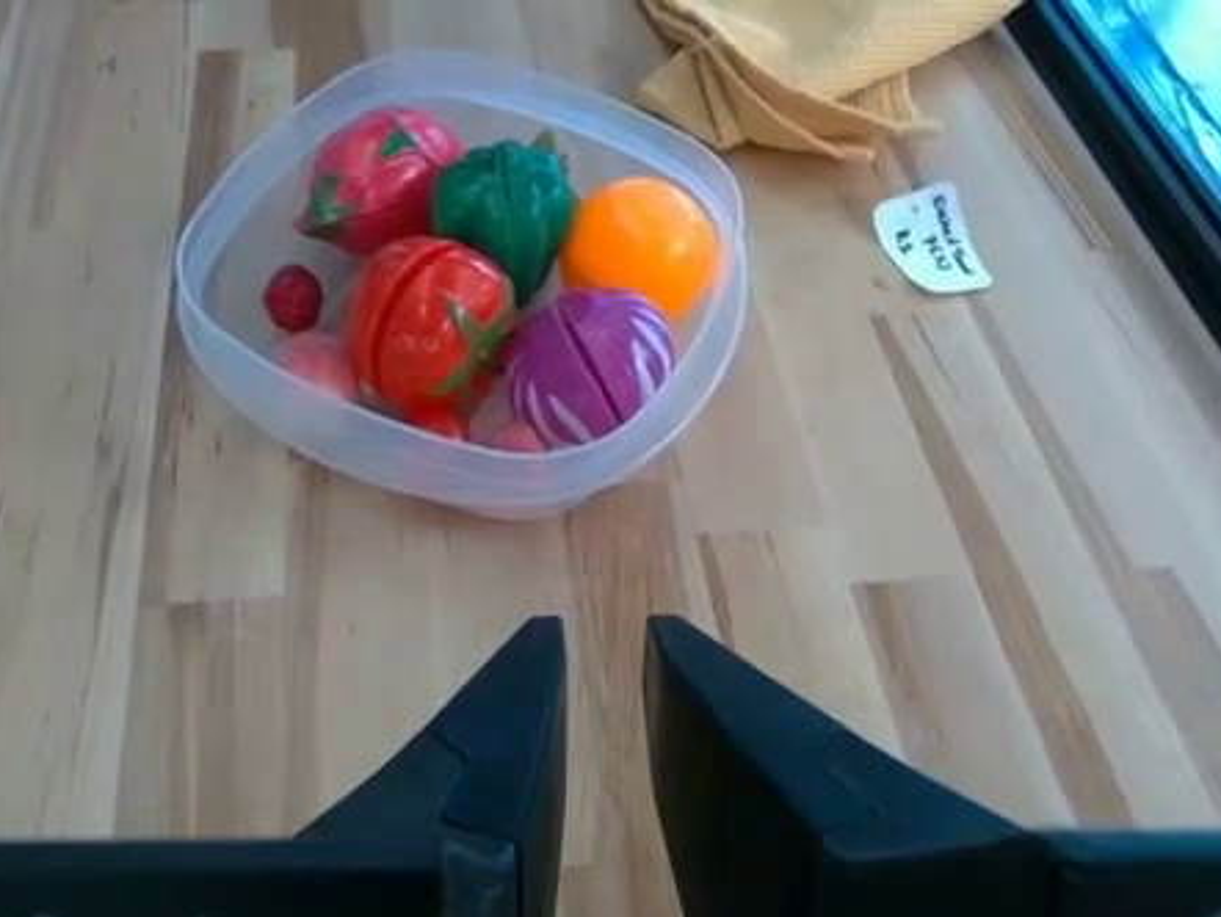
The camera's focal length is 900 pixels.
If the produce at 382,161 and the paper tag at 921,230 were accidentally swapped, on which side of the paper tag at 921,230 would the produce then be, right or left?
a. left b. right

b

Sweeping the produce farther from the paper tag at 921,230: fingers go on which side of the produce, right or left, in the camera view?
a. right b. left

a

